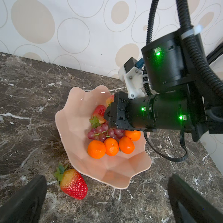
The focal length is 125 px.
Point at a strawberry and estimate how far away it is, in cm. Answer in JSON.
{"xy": [72, 183], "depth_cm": 23.3}
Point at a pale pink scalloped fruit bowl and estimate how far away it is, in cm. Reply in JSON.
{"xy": [76, 125], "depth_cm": 31.9}
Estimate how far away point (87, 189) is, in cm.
26.7
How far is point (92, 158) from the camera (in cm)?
29.3
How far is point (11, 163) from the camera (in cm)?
23.2
